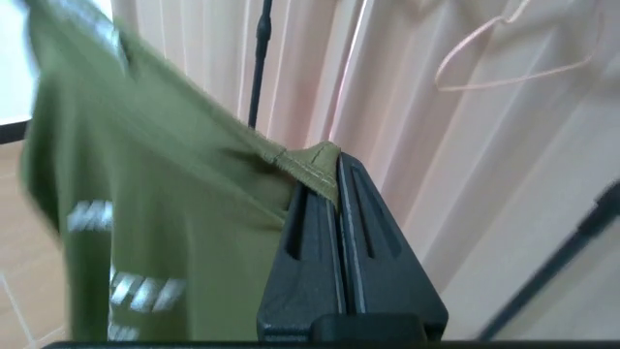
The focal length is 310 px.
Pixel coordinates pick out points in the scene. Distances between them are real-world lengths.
[INFO] pixel (526,28) / pixel (579,242) distance: 0.432 m
[INFO] pixel (526,28) camera distance: 0.566 m
[INFO] nearer item, pixel (268,43) vs pixel (579,242): pixel (579,242)
[INFO] pixel (213,46) compared to pixel (501,200), nearer: pixel (501,200)
[INFO] pixel (523,164) range from camera: 0.649 m
[INFO] pixel (373,122) depth estimate: 0.797 m
